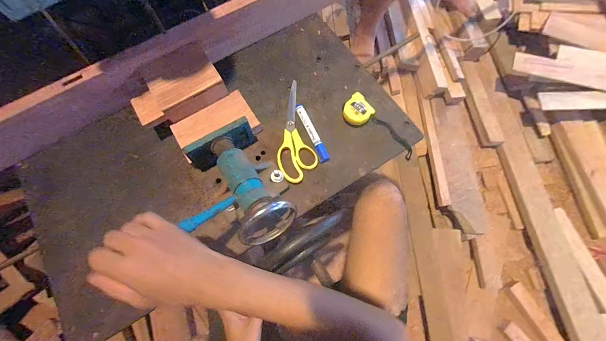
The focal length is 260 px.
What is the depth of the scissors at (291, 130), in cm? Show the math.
Opposite edges: (293, 80), (317, 166)
Real size across the view ~ 18.5 cm
Size in the image = sqrt((317 - 293)**2 + (166 - 80)**2) = 89 px
Distance = focal length * real size / size in the image = 260 * 18.5 / 89 = 54.0 cm
